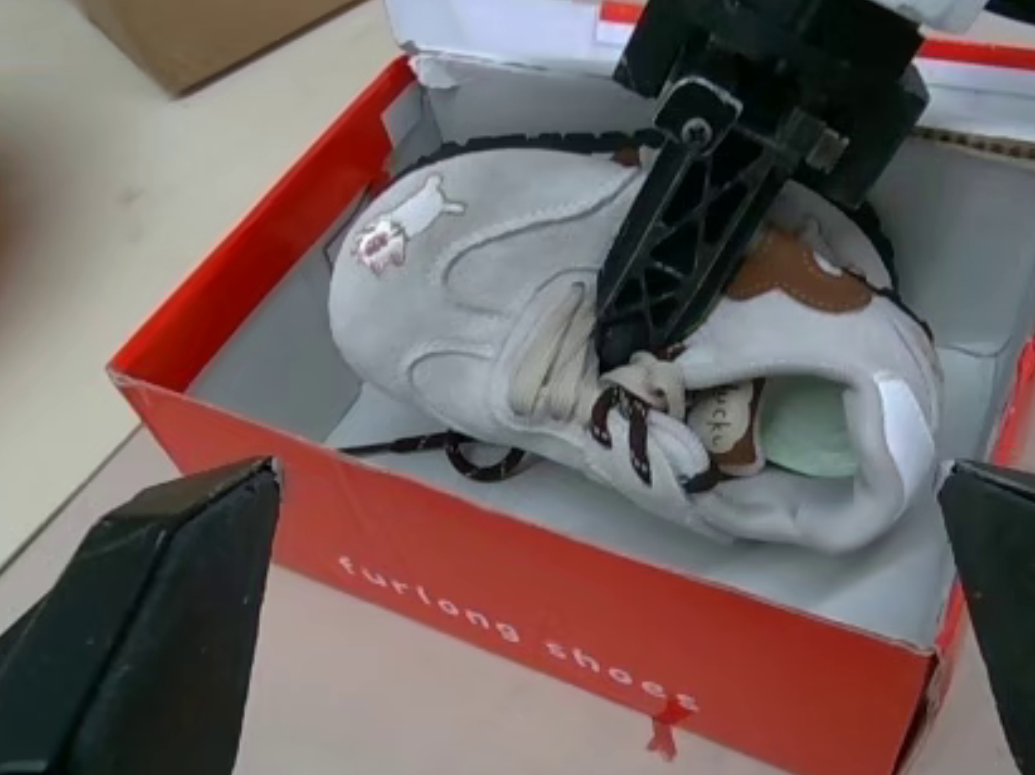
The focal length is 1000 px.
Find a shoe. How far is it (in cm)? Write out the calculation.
Pixel: (786, 423)
Edges: (331, 299), (939, 388)
Size in pixels = √((939 − 331)² + (388 − 299)²) = 614 px
Physical size ≈ 14.8 cm
Depth = focal length × physical size / size in pixels = 1000 × 14.8 / 614 = 24.1 cm
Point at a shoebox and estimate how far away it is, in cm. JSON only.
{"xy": [797, 657], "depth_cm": 18.9}
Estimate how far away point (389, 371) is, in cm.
25.6
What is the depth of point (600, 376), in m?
0.23
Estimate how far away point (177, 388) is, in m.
0.26
